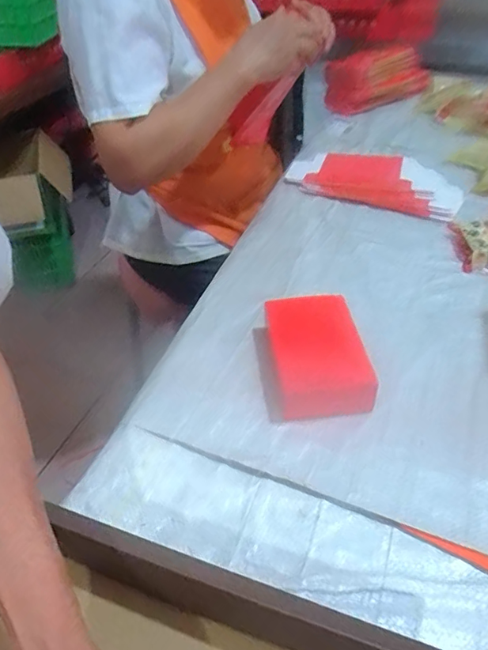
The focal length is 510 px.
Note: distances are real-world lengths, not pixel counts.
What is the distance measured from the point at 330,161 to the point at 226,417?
80.2 centimetres

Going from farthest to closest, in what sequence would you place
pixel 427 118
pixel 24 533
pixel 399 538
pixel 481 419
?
pixel 427 118 → pixel 481 419 → pixel 399 538 → pixel 24 533

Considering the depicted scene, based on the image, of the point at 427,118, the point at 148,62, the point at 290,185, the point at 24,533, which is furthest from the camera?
the point at 427,118

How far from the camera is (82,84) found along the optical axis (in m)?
0.77

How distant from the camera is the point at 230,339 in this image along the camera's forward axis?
671mm

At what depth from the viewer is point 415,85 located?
1380 mm

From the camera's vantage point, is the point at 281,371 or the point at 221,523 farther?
the point at 281,371

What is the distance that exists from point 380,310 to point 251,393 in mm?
238

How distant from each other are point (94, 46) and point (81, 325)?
41.14 inches

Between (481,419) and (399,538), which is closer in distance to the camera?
(399,538)

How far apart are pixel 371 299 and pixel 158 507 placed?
41.2cm

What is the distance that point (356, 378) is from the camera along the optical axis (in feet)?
1.81

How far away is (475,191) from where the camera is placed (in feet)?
3.07

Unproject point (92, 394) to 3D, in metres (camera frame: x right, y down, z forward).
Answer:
(-0.469, 0.216, 1.575)

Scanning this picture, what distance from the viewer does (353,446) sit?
0.53 metres

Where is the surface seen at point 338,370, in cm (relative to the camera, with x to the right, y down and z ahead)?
(10.3, 5.0, 56.3)

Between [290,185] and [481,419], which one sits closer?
[481,419]

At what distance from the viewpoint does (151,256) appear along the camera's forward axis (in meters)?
0.96

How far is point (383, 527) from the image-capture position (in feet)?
1.52

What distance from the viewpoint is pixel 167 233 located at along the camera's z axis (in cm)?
94.8

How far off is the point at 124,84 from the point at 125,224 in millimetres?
320

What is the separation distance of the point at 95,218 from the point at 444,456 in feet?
6.70

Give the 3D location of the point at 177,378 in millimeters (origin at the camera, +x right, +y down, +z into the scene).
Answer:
(-79, 63, 606)
